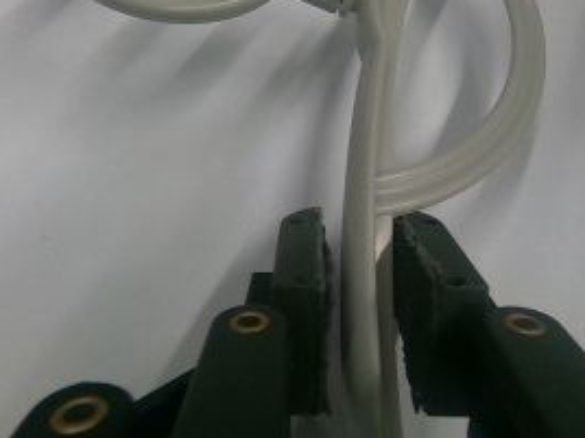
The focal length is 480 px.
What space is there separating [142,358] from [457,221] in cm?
8.8

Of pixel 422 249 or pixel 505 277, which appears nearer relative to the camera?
pixel 422 249

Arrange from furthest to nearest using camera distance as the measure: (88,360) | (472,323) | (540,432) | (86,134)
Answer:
(86,134)
(88,360)
(472,323)
(540,432)

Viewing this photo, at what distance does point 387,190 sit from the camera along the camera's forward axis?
97 mm

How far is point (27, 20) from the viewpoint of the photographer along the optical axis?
16.1 cm

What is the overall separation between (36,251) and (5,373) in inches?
1.18

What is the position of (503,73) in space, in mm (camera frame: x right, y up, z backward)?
(71, 49, -155)

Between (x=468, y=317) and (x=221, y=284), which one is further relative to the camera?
(x=221, y=284)

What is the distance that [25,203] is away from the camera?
130 mm

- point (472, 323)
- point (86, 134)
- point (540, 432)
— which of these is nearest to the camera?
point (540, 432)

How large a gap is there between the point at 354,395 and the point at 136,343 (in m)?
0.06

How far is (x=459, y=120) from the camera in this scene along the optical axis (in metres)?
0.14

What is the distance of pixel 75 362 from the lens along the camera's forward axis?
11.2 centimetres

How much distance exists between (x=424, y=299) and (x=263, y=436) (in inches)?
1.47

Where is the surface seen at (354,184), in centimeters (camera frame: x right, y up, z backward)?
(1.3, 0.7, -9.5)

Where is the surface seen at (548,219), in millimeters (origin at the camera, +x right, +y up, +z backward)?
(73, 0, -130)

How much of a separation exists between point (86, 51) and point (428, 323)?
0.457 feet

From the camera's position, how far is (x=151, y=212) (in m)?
0.13

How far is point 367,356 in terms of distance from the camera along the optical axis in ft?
0.27

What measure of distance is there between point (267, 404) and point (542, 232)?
104 millimetres

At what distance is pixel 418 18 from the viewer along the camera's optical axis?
0.17m

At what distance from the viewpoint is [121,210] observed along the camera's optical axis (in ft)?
0.42
